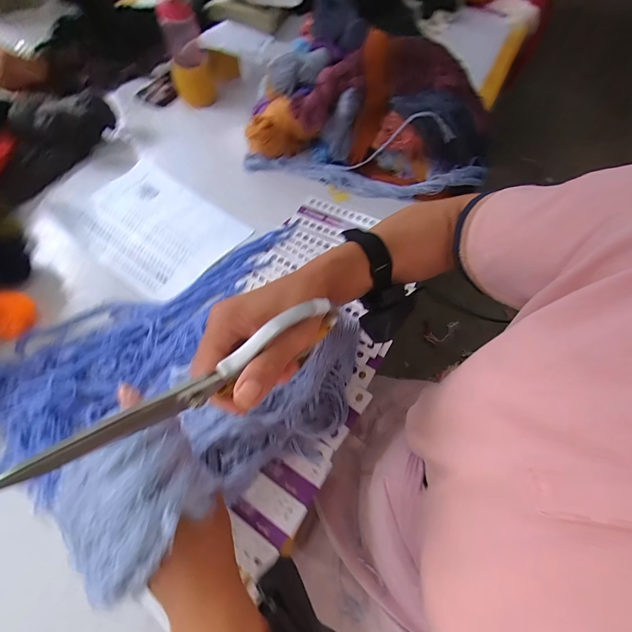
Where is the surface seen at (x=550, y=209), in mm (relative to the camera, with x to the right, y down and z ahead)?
(180, -82, 244)

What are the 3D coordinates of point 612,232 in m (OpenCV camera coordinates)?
(0.181, -0.051, 0.194)

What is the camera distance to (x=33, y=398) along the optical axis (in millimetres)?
384

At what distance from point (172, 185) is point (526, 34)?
53.50 inches

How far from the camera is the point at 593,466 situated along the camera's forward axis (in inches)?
6.19

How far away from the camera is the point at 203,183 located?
0.702m

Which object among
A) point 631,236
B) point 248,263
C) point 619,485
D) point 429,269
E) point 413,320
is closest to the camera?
point 619,485

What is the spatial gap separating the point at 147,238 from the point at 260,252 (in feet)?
0.666

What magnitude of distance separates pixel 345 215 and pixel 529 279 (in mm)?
403

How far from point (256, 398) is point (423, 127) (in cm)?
59.7

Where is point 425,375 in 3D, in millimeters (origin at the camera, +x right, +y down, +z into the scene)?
(411, 222, 1191)

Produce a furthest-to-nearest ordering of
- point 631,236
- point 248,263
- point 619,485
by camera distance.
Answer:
point 248,263 → point 631,236 → point 619,485

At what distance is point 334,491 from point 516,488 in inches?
12.46

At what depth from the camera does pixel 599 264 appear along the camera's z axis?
0.644 ft

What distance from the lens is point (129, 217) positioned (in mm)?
580

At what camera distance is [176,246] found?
54.8 centimetres

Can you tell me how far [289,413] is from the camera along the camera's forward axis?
0.358 m

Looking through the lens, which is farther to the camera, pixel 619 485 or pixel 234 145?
pixel 234 145

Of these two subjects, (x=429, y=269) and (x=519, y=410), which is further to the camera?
(x=429, y=269)

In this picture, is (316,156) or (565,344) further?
(316,156)

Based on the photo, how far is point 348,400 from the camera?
0.417 m

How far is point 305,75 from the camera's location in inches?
24.13

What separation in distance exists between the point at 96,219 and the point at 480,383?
0.651m
